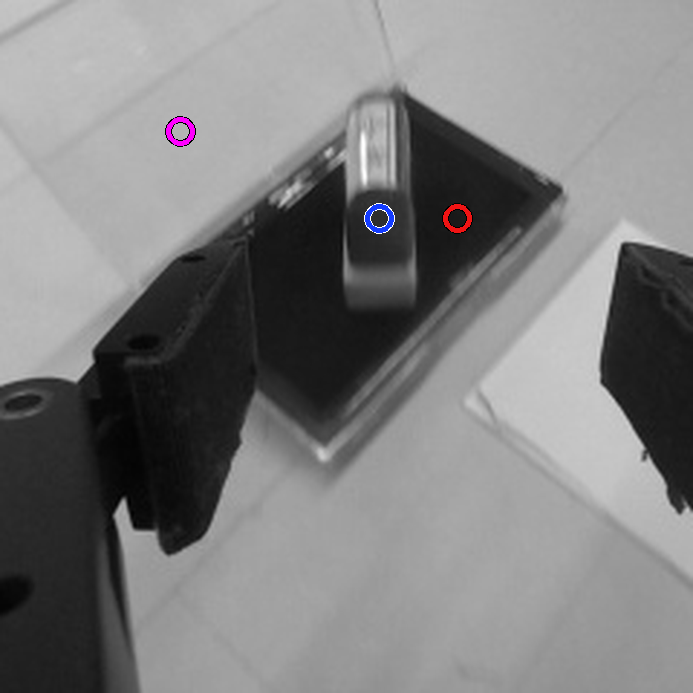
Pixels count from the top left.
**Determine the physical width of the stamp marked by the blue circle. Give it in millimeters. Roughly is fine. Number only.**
21

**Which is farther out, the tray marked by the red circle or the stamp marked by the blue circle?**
tray

